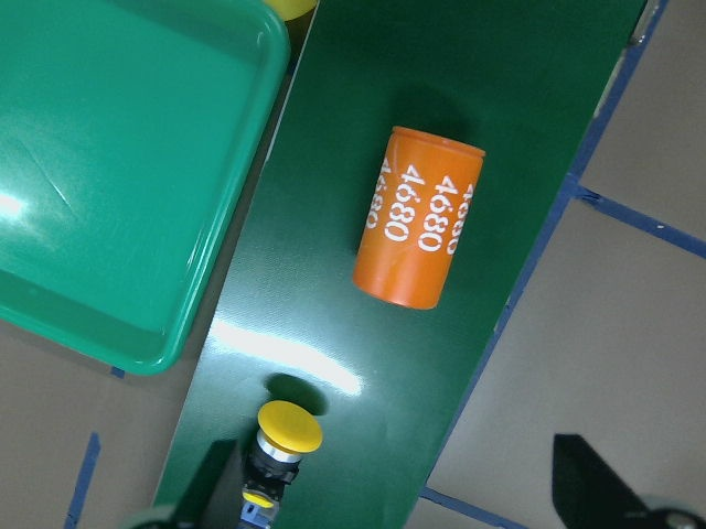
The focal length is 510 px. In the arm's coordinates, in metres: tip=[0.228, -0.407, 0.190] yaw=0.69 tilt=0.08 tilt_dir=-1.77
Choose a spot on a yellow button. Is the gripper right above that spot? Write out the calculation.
Yellow button: at (288, 423)
Spot straight below the gripper: (390, 330)
Offset right in the picture ≈ -0.057 m
Offset up in the picture ≈ -0.050 m
Picture right, in the arm's axes = (cos(yaw), sin(yaw)) = (cos(0.69), sin(0.69)) = (0.771, 0.637)
Picture up, in the arm's axes = (-sin(yaw), cos(yaw)) = (-0.637, 0.771)
Move = offset right × picture right + offset up × picture up = -0.057 × (0.771, 0.637) + (-0.050) × (-0.637, 0.771) = (-0.012, -0.075) m
Goal = tip + move = (0.228, -0.407) + (-0.012, -0.075) = (0.216, -0.482) m
Distance to move = √((-0.012)² + (-0.075)²) = 0.076 m
Lined up (within 0.02 m)? 0.076 ≥ 0.02, so no
